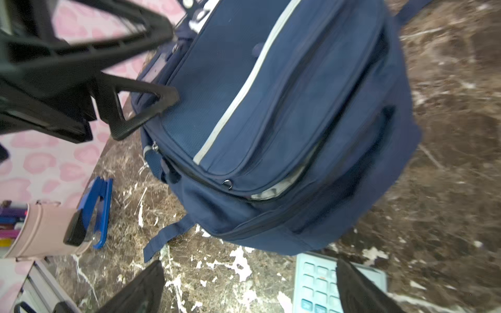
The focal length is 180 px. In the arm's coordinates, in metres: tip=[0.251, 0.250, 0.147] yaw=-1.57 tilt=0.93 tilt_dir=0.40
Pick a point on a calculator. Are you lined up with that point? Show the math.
Calculator: pixel (315, 285)
Spot straight below the gripper: (291, 244)
Error right in the image ≈ 0.014 m
Error up in the image ≈ -0.037 m
Image right, in the arm's axes = (cos(yaw), sin(yaw)) = (cos(-1.57), sin(-1.57)) = (0.001, -1.000)
Image up, in the arm's axes = (-sin(yaw), cos(yaw)) = (1.000, 0.001)
Move = error right · image right + error up · image up = 0.014 · (0.001, -1.000) + (-0.037) · (1.000, 0.001) = (-0.037, -0.014) m
New position = tip + move = (0.251, 0.250) + (-0.037, -0.014) = (0.214, 0.236) m
Distance to move = √((-0.037)² + (-0.014)²) = 0.040 m
Lined up (within 0.02 m)? 0.040 ≥ 0.02, so no
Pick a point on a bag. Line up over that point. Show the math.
Bag: pixel (286, 139)
Spot straight below the gripper: (291, 244)
Error right in the image ≈ 0.014 m (measured in the arm's xy plane; from this camera angle, the point appears left of the landing spot)
Error up in the image ≈ 0.086 m
Image right, in the arm's axes = (cos(yaw), sin(yaw)) = (cos(-1.57), sin(-1.57)) = (0.001, -1.000)
Image up, in the arm's axes = (-sin(yaw), cos(yaw)) = (1.000, 0.001)
Move = error right · image right + error up · image up = 0.014 · (0.001, -1.000) + 0.086 · (1.000, 0.001) = (0.086, -0.014) m
New position = tip + move = (0.251, 0.250) + (0.086, -0.014) = (0.337, 0.236) m
Distance to move = √(0.086² + (-0.014)²) = 0.087 m
Lined up to begin with (within 0.02 m)? 0.087 ≥ 0.02, so no
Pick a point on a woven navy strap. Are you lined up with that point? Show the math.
Woven navy strap: pixel (174, 229)
Spot straight below the gripper: (291, 244)
Error right in the image ≈ -0.202 m
Error up in the image ≈ 0.013 m
Image right, in the arm's axes = (cos(yaw), sin(yaw)) = (cos(-1.57), sin(-1.57)) = (0.001, -1.000)
Image up, in the arm's axes = (-sin(yaw), cos(yaw)) = (1.000, 0.001)
Move = error right · image right + error up · image up = -0.202 · (0.001, -1.000) + 0.013 · (1.000, 0.001) = (0.013, 0.202) m
New position = tip + move = (0.251, 0.250) + (0.013, 0.202) = (0.264, 0.452) m
Distance to move = √(0.013² + 0.202²) = 0.202 m
Lined up (within 0.02 m)? 0.202 ≥ 0.02, so no
